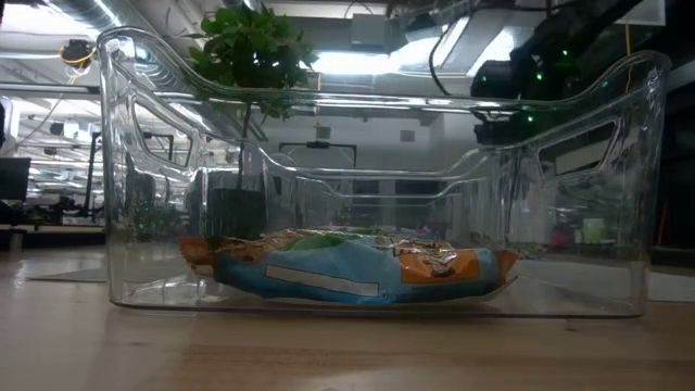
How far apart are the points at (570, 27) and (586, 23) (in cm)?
1.9
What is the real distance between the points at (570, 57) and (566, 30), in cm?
5.4
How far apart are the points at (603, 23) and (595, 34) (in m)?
0.016
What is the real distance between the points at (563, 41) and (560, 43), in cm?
0.4
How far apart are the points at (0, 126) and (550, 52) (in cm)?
70.6
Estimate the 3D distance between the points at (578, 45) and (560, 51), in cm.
3.0
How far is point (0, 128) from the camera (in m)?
0.391
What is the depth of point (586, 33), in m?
0.506
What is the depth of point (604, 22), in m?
0.504
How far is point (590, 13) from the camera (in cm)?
49.0
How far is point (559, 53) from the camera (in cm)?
52.3
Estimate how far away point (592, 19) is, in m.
0.487
